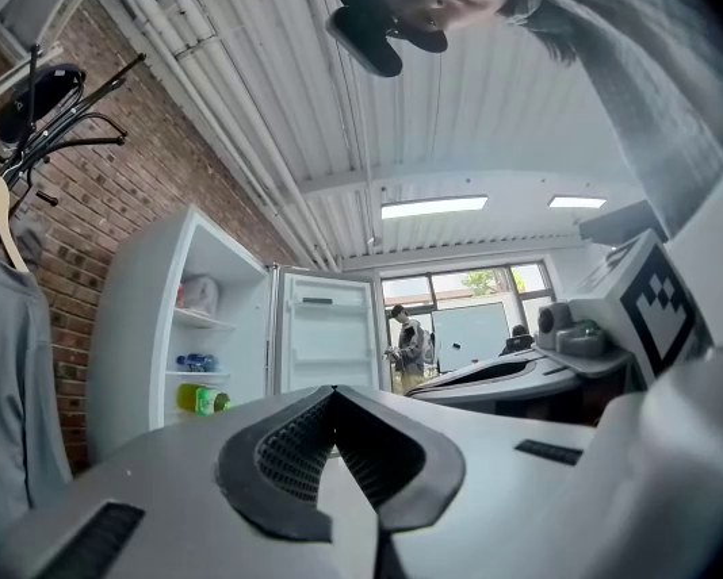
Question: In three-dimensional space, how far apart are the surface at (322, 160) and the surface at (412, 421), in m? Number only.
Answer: 2.252

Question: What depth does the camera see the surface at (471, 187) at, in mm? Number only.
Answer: 2390

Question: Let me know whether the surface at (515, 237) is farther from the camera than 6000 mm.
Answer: No

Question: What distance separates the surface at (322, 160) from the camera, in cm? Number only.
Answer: 182.1

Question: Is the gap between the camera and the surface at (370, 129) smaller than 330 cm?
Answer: Yes

